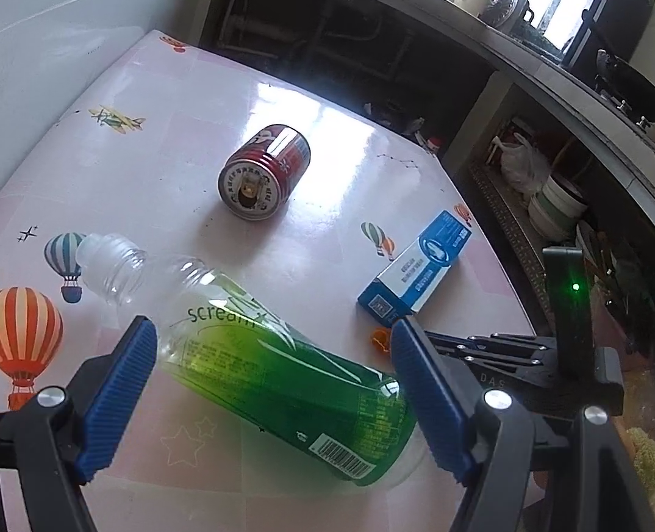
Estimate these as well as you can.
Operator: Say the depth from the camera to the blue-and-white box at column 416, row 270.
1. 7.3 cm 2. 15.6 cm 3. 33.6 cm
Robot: 3
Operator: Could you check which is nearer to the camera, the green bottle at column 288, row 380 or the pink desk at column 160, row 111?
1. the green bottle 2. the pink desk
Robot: 1
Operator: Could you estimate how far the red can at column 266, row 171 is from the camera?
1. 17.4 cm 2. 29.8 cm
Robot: 2
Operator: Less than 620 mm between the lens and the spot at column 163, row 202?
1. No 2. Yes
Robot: 2
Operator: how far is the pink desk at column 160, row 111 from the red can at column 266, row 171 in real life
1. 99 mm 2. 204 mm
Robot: 2
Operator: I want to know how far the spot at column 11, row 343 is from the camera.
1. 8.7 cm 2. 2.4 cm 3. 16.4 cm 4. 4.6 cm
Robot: 3
